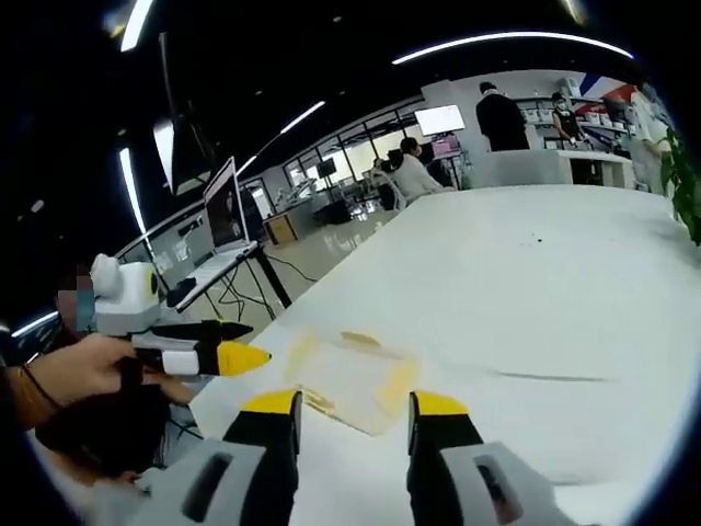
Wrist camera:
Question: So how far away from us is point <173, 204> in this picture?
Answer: approximately 410.1 centimeters

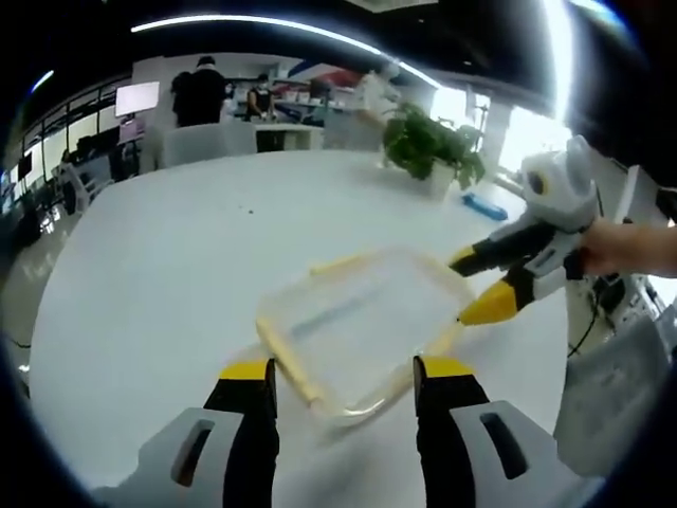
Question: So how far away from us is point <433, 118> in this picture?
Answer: approximately 56.9 centimeters

